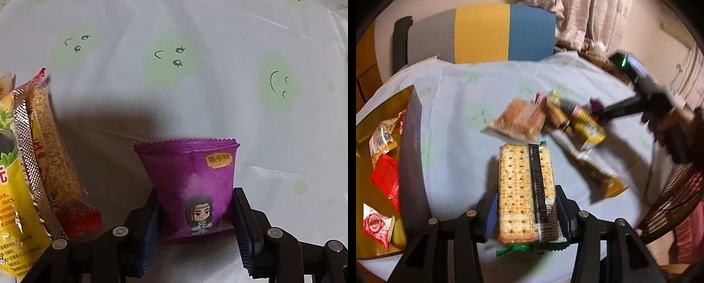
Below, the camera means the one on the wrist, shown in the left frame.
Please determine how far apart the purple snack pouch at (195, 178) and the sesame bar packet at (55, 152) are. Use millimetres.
Around 83mm.
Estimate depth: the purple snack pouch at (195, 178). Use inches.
Around 3.8in.
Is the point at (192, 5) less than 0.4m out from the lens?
Yes.
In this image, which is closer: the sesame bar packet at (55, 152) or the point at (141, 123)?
The sesame bar packet at (55, 152).
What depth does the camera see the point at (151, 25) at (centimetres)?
Around 17.4cm.
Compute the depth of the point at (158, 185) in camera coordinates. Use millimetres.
Around 98mm.
